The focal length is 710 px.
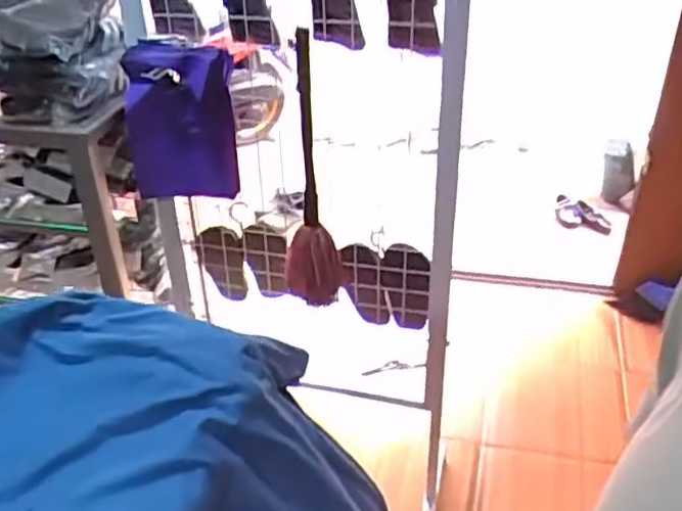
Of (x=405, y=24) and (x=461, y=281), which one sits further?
(x=461, y=281)

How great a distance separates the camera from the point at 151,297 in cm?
165.9

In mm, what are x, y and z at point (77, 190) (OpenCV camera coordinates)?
(-535, -132, 1447)

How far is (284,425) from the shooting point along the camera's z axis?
60.8 cm

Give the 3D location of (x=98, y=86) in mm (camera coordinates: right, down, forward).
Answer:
(-417, -291, 1228)

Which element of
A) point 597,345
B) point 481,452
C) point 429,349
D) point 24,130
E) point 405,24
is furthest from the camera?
point 597,345

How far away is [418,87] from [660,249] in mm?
1036

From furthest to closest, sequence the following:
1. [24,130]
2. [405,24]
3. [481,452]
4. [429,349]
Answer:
1. [481,452]
2. [429,349]
3. [24,130]
4. [405,24]

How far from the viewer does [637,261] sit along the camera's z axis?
2.116m

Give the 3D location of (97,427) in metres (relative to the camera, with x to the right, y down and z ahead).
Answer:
(-0.190, 0.135, 0.558)

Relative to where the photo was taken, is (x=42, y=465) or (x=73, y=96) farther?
(x=73, y=96)

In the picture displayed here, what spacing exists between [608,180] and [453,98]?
1793 millimetres

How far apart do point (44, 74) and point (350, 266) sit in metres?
0.651

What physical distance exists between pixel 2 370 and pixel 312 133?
760 mm

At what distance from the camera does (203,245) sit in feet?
4.950

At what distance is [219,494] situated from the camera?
0.528m

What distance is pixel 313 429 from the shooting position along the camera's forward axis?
2.123 ft

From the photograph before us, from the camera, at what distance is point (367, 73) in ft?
4.117

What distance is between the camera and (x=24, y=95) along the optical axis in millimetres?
1216

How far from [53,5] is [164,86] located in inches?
8.58

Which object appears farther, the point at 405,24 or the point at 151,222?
the point at 151,222

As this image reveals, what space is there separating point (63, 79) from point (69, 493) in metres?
0.853

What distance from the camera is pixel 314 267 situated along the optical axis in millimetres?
1370
